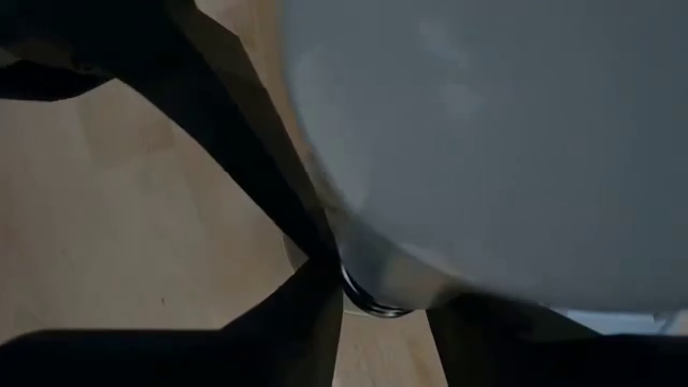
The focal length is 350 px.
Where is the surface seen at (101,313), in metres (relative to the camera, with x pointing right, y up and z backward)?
(-0.129, -0.062, -0.182)

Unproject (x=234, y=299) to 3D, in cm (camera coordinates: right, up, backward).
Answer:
(-6.1, -5.7, -19.0)

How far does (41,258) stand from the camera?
0.18 m

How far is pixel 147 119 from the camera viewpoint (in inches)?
7.49

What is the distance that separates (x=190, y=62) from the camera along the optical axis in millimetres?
66

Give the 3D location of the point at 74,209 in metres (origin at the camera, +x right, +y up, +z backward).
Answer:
(-0.144, -0.007, -0.183)

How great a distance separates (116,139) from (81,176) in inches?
1.06

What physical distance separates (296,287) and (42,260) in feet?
0.60

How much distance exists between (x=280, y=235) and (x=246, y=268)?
2.5 centimetres

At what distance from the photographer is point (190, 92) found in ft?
0.23

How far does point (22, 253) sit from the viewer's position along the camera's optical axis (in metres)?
0.18

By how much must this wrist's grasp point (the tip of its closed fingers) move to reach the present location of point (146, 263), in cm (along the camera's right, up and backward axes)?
(-11.8, -1.8, -7.7)

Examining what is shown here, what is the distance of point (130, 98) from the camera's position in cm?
19.0

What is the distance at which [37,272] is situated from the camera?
17.9 cm

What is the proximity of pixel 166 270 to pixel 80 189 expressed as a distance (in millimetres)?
62

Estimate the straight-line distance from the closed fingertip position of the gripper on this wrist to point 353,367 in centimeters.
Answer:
11.6

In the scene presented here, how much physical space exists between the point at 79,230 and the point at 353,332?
157 mm

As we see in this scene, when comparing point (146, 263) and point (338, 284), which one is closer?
point (338, 284)

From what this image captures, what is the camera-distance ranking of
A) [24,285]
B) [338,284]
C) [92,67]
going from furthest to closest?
[24,285], [338,284], [92,67]

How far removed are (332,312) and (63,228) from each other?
0.18 meters

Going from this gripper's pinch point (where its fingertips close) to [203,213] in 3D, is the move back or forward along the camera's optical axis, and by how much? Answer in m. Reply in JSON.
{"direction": "forward", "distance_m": 0.082}

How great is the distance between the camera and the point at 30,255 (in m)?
0.18

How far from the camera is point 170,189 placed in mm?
190

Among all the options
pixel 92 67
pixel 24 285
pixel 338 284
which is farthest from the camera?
pixel 24 285

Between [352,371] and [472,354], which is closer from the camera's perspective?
[472,354]

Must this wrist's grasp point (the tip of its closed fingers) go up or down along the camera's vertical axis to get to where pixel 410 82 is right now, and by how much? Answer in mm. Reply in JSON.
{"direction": "up", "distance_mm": 35}

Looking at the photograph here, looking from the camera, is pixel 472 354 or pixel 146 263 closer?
pixel 472 354
